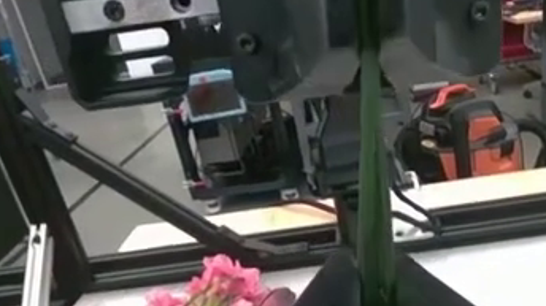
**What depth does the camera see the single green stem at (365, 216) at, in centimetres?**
approximately 9.2 centimetres

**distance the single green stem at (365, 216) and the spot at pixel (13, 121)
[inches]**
approximately 22.5 inches

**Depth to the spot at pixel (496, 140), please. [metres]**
approximately 1.909 metres

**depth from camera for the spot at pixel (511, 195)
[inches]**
approximately 25.3 inches

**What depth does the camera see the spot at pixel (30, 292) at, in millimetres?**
approximately 592 millimetres

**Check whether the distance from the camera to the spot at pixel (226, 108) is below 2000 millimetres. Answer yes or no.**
no

